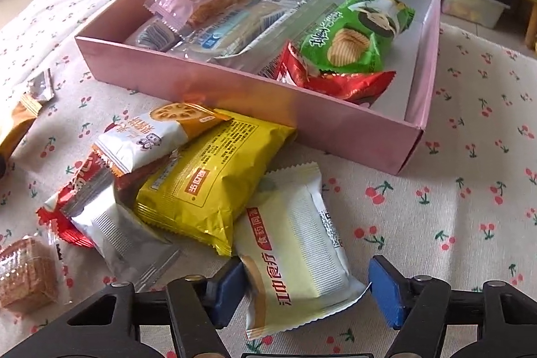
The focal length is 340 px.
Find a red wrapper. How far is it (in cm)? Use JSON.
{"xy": [358, 87], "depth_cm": 17.9}
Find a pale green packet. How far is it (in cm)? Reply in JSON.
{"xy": [351, 40], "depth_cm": 20.7}
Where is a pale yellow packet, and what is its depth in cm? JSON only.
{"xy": [288, 246], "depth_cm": 13.9}
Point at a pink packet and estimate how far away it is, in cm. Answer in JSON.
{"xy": [196, 0], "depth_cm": 21.7}
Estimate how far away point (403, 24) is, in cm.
23.8
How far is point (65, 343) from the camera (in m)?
0.051
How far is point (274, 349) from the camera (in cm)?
14.3
